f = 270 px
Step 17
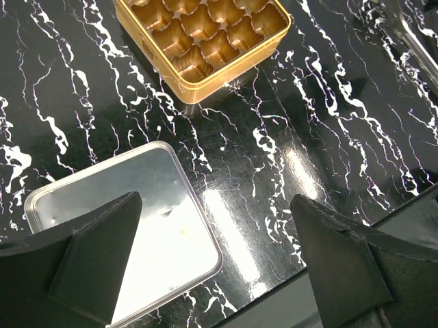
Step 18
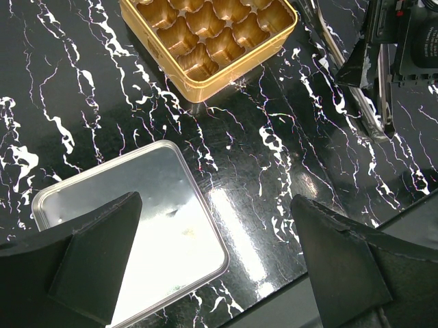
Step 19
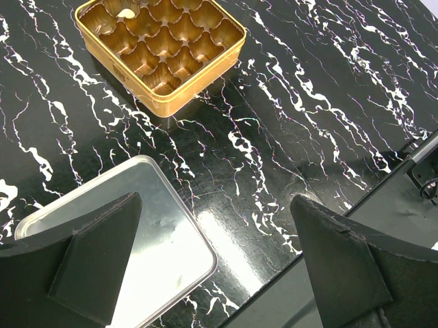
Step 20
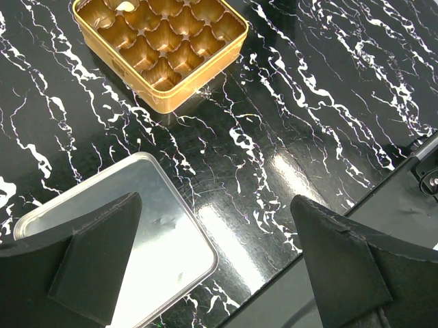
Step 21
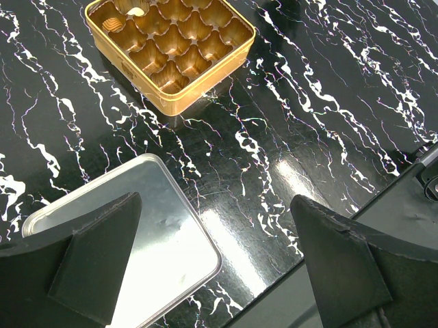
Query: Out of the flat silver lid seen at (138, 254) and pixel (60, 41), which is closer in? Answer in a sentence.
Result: The flat silver lid seen at (138, 254) and pixel (60, 41) differ in depth, and the closer of them is the flat silver lid seen at (138, 254).
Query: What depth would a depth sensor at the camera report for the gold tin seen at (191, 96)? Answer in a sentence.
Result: Relative to the camera, the gold tin seen at (191, 96) sits at a depth of 37.8 centimeters.
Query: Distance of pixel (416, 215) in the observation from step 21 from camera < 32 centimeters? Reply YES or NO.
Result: NO
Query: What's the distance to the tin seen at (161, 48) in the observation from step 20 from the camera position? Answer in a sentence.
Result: The camera is separated from the tin seen at (161, 48) in the observation from step 20 by 39.3 centimeters.
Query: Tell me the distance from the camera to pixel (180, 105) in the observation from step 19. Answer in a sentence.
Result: Pixel (180, 105) in the observation from step 19 sits 39.3 centimeters from the camera.
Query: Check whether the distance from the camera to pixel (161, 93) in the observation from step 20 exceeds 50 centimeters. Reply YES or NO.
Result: NO
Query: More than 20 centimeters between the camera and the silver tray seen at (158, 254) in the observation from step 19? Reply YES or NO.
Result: YES
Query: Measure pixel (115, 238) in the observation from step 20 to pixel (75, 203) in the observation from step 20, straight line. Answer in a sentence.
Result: The estimated distance from pixel (75, 203) in the observation from step 20 to pixel (115, 238) in the observation from step 20 is 26.0 centimeters.
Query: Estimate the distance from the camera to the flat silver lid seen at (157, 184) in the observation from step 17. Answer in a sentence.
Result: Relative to the camera, the flat silver lid seen at (157, 184) in the observation from step 17 sits at a depth of 34.3 centimeters.
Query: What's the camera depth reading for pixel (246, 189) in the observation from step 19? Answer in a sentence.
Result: The camera is separated from pixel (246, 189) in the observation from step 19 by 38.7 centimeters.
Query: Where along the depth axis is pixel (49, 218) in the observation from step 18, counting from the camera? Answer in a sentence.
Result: The distance between the lens and pixel (49, 218) in the observation from step 18 is 31.5 centimeters.
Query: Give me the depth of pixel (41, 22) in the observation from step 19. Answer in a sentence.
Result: Pixel (41, 22) in the observation from step 19 has a depth from the camera of 40.4 centimeters.
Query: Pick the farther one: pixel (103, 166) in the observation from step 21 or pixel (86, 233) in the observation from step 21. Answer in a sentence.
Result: Of pixel (103, 166) in the observation from step 21 and pixel (86, 233) in the observation from step 21, the more remote from the camera is pixel (103, 166) in the observation from step 21.
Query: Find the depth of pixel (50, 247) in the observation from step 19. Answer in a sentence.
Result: Pixel (50, 247) in the observation from step 19 appears at a camera distance of 7.0 centimeters.
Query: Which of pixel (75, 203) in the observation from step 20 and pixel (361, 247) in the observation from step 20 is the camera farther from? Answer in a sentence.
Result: Looking at pixel (75, 203) in the observation from step 20 and pixel (361, 247) in the observation from step 20, the one further back is pixel (75, 203) in the observation from step 20.
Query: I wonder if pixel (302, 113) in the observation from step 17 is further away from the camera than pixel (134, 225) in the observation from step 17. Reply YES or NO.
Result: YES
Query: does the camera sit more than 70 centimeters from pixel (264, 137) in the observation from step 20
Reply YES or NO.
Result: NO
